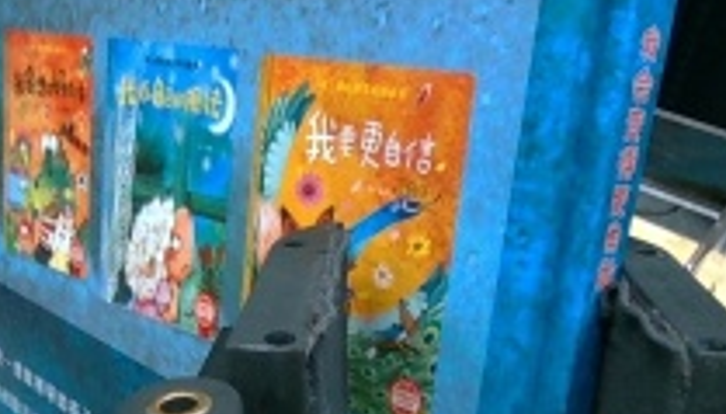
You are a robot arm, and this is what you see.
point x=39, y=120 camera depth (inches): 7.2
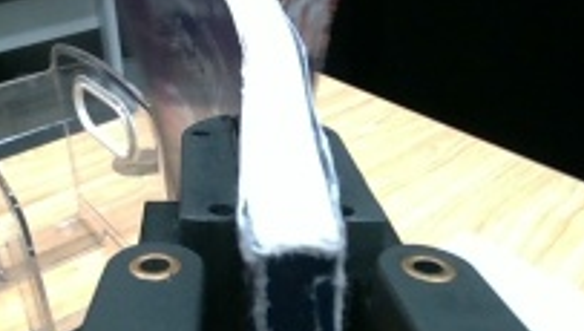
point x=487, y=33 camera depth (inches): 57.9
